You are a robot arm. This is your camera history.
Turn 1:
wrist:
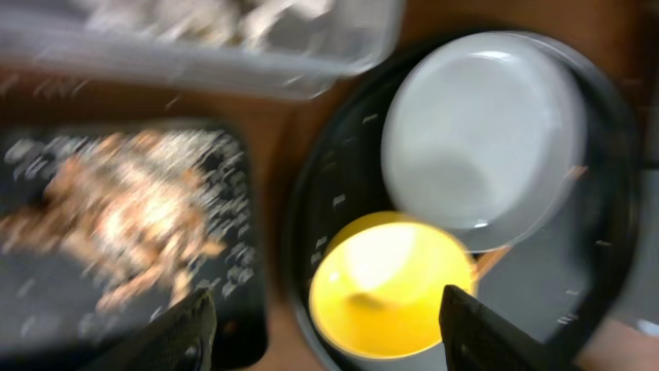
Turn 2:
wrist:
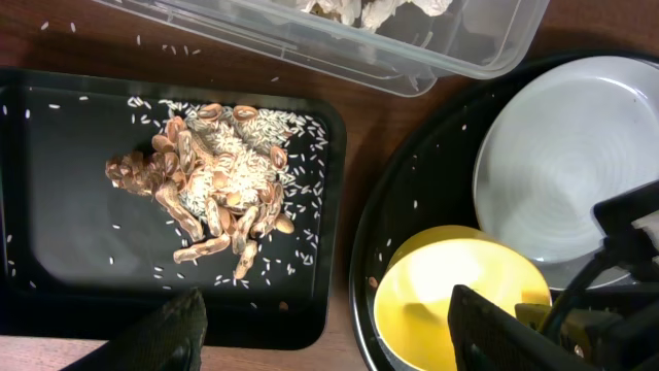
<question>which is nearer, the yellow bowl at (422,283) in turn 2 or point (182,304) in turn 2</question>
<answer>Point (182,304) in turn 2</answer>
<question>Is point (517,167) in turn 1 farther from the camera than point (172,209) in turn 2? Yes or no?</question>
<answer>Yes</answer>
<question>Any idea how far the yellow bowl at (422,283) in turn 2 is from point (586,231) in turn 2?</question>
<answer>0.15 meters</answer>
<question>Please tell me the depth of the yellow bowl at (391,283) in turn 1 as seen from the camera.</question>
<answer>0.30 meters</answer>
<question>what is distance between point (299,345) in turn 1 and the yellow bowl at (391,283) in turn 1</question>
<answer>0.10 meters</answer>
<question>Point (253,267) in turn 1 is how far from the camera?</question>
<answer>0.28 meters</answer>
